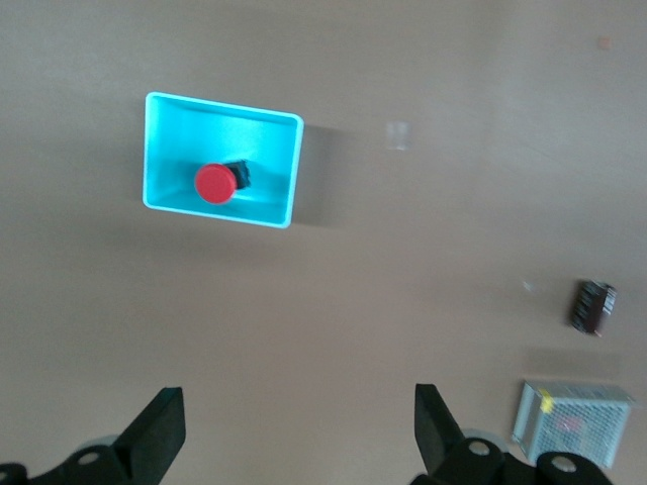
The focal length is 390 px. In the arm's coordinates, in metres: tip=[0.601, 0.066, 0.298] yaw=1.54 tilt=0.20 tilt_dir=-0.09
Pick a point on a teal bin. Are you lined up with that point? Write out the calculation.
Teal bin: at (192, 133)
Going straight down, the gripper lands at: (320, 225)
Gap right in the picture ~ -0.141 m
Gap up in the picture ~ 0.109 m
Picture right, in the arm's axes = (cos(yaw), sin(yaw)) = (cos(1.54), sin(1.54)) = (0.031, 1.000)
Picture up, in the arm's axes = (-sin(yaw), cos(yaw)) = (-1.000, 0.031)
Move = gap right * picture right + gap up * picture up = -0.141 * (0.031, 1.000) + 0.109 * (-1.000, 0.031) = (-0.113, -0.138) m
Goal = tip + move = (0.601, 0.066) + (-0.113, -0.138) = (0.488, -0.072) m
Distance to move = sqrt((-0.113)**2 + (-0.138)**2) = 0.178 m
Lined up (within 0.02 m)? 0.178 >= 0.02, so no
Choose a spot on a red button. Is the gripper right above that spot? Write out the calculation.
Red button: at (214, 179)
Going straight down, the gripper lands at: (320, 225)
Gap right in the picture ~ -0.097 m
Gap up in the picture ~ 0.066 m
Picture right, in the arm's axes = (cos(yaw), sin(yaw)) = (cos(1.54), sin(1.54)) = (0.031, 1.000)
Picture up, in the arm's axes = (-sin(yaw), cos(yaw)) = (-1.000, 0.031)
Move = gap right * picture right + gap up * picture up = -0.097 * (0.031, 1.000) + 0.066 * (-1.000, 0.031) = (-0.069, -0.095) m
Goal = tip + move = (0.601, 0.066) + (-0.069, -0.095) = (0.532, -0.029) m
Distance to move = sqrt((-0.069)**2 + (-0.095)**2) = 0.117 m
Lined up (within 0.02 m)? 0.117 >= 0.02, so no
